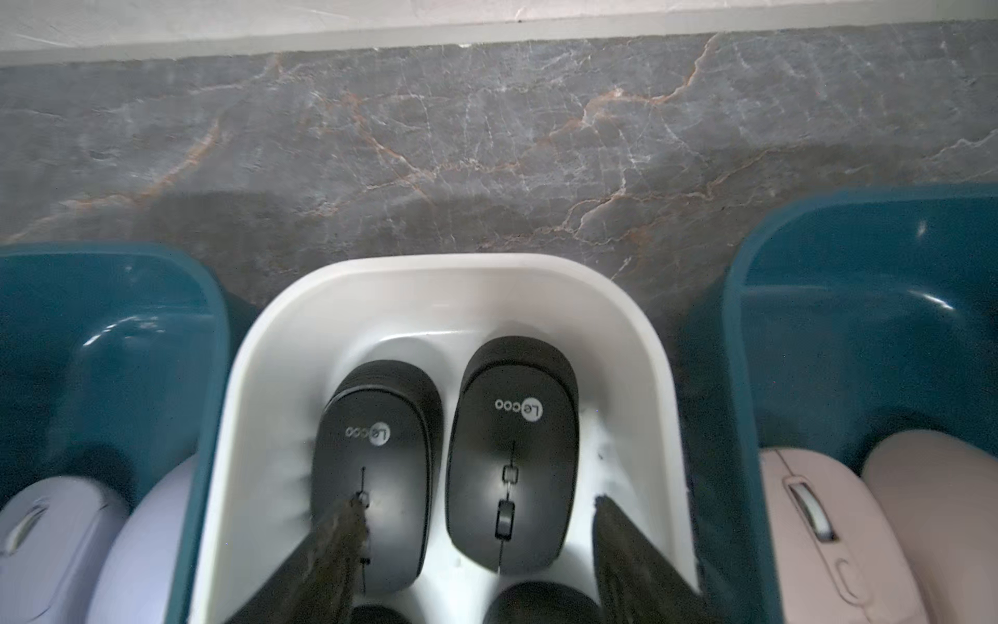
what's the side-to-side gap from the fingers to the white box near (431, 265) 0.021 meters to the left
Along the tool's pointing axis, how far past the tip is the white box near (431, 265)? 0.069 meters
